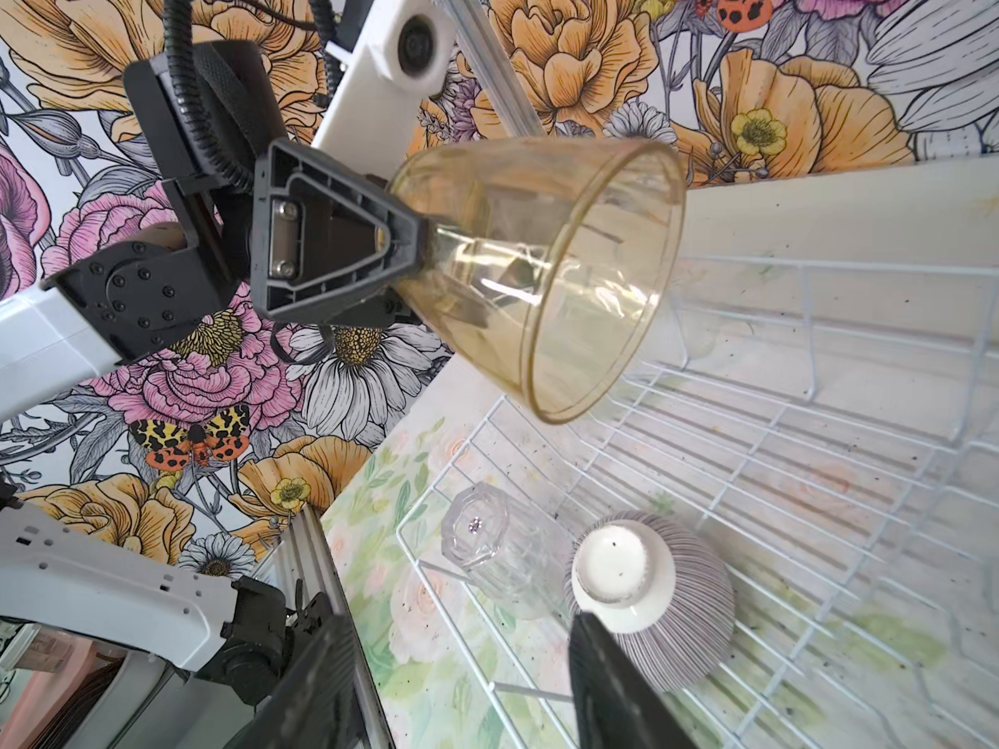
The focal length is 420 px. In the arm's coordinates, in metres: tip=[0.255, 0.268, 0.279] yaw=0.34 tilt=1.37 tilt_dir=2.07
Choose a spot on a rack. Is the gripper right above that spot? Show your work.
Rack: pixel (836, 414)
Spot straight below the gripper: below the image
Offset right in the image ≈ 0.159 m
Offset up in the image ≈ 0.190 m
Image right, in the arm's axes = (cos(yaw), sin(yaw)) = (cos(0.34), sin(0.34)) = (0.943, 0.333)
Image up, in the arm's axes = (-sin(yaw), cos(yaw)) = (-0.333, 0.943)
Move = offset right × image right + offset up × image up = 0.159 × (0.943, 0.333) + 0.190 × (-0.333, 0.943) = (0.087, 0.232) m
Goal = tip + move = (0.255, 0.268) + (0.087, 0.232) = (0.342, 0.500) m
Distance to move = √(0.087² + 0.232²) = 0.248 m
Lined up (within 0.02 m)? 0.248 ≥ 0.02, so no
